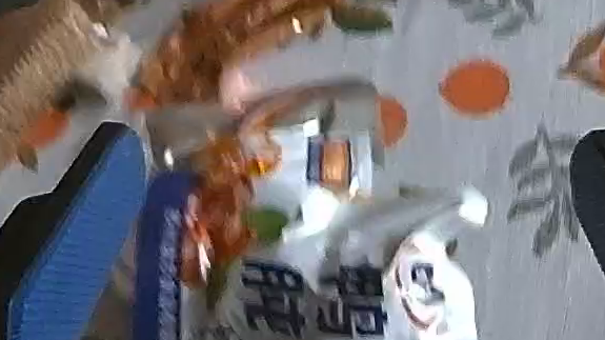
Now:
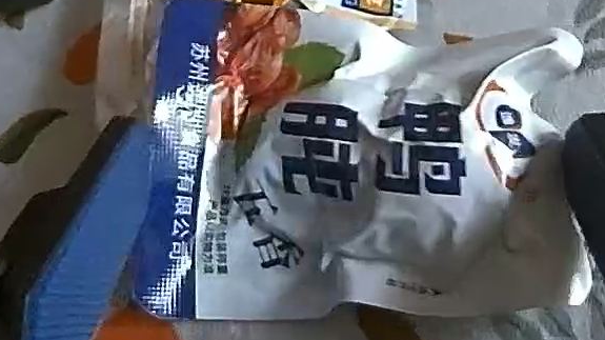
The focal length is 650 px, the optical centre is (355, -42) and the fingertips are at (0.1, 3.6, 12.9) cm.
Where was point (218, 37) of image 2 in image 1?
[188, 201]
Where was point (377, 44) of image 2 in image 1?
[316, 205]
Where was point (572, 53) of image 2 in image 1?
[478, 213]
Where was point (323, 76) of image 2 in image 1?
[273, 234]
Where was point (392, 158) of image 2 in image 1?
[330, 310]
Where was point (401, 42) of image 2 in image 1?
[340, 203]
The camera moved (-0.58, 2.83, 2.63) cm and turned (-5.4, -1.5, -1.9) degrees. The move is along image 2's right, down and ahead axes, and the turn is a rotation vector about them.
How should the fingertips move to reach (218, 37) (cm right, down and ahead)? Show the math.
In image 1: (188, 201)
Lens distortion: too large to triangulate
Depth by eye ~ 13.1 cm
Right of the camera = (x - centre x) * depth / focal length = (218 - 355) * 13.1 / 650 = -2.8 cm
Down from the camera = (y - centre y) * depth / focal length = (37 - (-42)) * 13.1 / 650 = 1.6 cm
From the fingertips = (right, down, depth) - fingertips = (-2.8, 1.6, 13.1) - (0.1, 3.6, 12.9) = (-2.9, -2.0, 0.2) cm
Would closing now pinch that exact spot? no
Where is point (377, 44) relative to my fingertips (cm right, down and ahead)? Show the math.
In image 1: (316, 205)
Lens distortion: too large to triangulate
Depth by eye ~ 12.7 cm
Right of the camera = (x - centre x) * depth / focal length = (377 - 355) * 12.7 / 650 = 0.4 cm
Down from the camera = (y - centre y) * depth / focal length = (44 - (-42)) * 12.7 / 650 = 1.7 cm
From the fingertips = (right, down, depth) - fingertips = (0.4, 1.7, 12.7) - (0.1, 3.6, 12.9) = (0.3, -1.9, -0.2) cm
Would closing now pinch that exact spot? no
